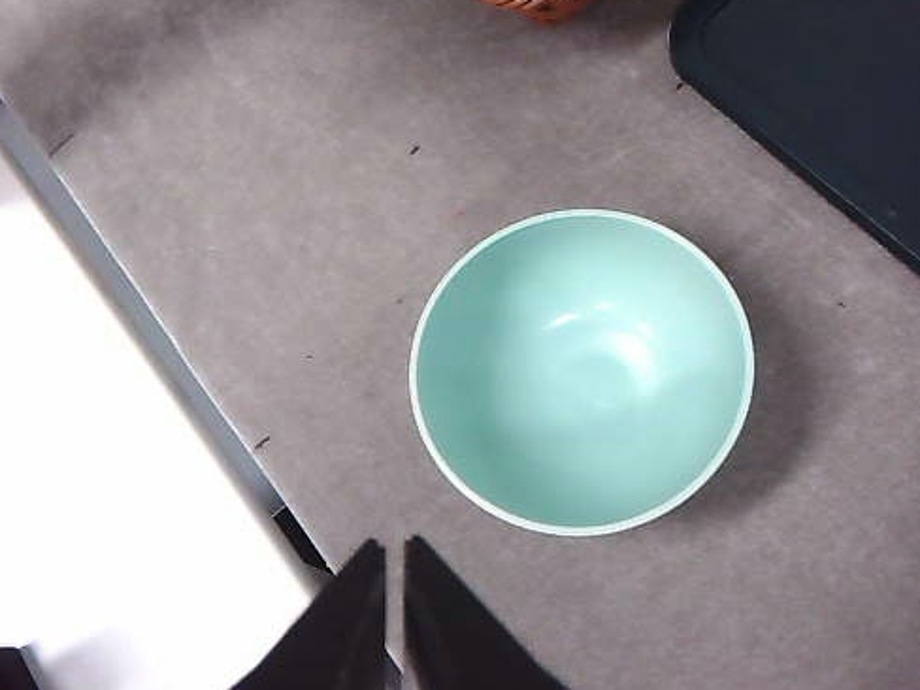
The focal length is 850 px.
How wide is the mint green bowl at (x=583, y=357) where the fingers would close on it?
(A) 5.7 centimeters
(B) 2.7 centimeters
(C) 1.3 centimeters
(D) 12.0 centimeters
D
